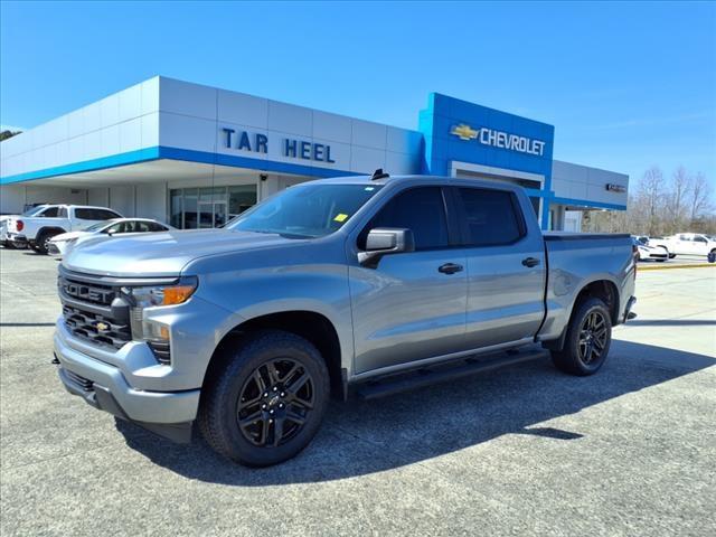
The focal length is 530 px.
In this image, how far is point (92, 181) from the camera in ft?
103

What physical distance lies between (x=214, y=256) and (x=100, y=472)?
155cm

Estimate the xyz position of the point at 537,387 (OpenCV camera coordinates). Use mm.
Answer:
(1763, 1170, 5250)

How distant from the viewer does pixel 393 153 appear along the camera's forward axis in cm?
2430

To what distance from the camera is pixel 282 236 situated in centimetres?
381

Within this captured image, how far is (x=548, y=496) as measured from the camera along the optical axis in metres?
3.12

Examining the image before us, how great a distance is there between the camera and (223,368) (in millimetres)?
3156

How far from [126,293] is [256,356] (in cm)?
82

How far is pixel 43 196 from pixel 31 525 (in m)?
42.5

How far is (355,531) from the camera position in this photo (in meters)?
2.73

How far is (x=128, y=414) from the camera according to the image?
2994 millimetres

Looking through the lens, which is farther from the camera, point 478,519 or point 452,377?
point 452,377

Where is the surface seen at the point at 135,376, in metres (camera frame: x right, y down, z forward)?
(-1.22, 0.59, 2.94)

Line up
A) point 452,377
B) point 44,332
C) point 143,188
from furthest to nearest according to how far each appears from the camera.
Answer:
point 143,188, point 44,332, point 452,377

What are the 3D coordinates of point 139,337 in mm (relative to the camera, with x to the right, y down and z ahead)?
(-1239, 390, 3029)

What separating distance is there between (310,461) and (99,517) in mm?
1256

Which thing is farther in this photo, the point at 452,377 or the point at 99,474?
the point at 452,377

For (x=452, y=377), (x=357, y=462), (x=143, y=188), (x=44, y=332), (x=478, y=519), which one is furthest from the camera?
(x=143, y=188)

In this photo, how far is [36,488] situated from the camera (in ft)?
10.3

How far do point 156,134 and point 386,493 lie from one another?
56.1 feet

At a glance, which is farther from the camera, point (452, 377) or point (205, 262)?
point (452, 377)

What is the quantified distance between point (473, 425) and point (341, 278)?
5.42 feet

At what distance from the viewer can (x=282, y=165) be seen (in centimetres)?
2078
